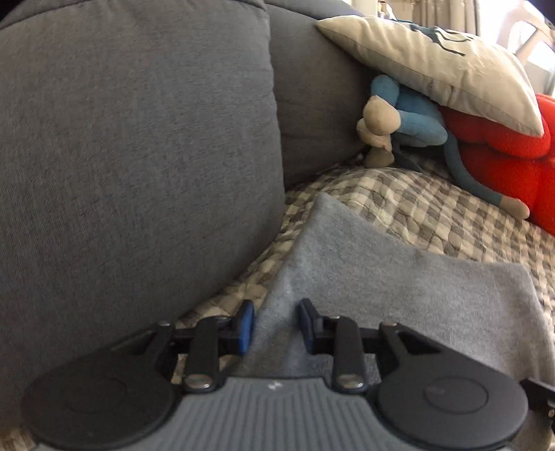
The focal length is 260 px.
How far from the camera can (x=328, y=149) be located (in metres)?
0.328

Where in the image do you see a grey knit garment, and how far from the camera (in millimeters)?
[399,278], 168 millimeters

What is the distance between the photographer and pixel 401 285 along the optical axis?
0.163 m

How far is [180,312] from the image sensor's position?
0.175 m

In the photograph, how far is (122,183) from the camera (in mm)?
118

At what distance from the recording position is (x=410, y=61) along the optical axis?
0.873 feet

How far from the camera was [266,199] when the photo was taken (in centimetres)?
21.2

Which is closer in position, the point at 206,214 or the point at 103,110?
the point at 103,110

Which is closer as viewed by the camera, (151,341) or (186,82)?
(151,341)

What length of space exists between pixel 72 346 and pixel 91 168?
0.330ft

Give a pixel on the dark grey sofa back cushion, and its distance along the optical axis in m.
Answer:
(139, 156), 0.122 m

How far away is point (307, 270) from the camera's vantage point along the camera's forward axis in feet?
0.534

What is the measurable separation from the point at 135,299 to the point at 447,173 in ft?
1.653

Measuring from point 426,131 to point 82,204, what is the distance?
1.258 feet

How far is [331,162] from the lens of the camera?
343 mm

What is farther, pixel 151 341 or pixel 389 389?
pixel 151 341

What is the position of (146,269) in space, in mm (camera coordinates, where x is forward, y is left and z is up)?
(138, 74, -15)

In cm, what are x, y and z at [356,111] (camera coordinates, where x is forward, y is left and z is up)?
(33.9, -12.4, 19.9)

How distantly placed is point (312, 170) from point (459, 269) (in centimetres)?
22.2

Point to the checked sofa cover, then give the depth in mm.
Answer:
(434, 215), 252 mm
